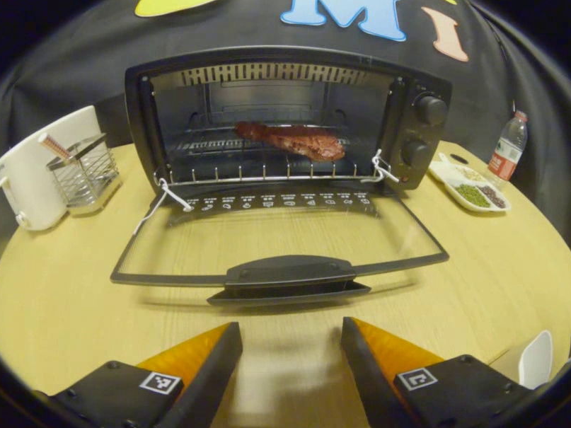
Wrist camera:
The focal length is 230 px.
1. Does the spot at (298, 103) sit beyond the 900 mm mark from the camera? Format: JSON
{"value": false}
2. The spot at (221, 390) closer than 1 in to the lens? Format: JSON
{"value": false}
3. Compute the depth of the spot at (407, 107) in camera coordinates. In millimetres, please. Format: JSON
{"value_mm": 202}
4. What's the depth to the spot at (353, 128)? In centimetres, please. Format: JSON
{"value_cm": 32.0}
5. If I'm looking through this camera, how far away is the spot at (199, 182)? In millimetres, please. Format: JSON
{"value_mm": 264}
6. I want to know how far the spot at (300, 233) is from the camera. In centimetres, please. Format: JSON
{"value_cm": 24.3}
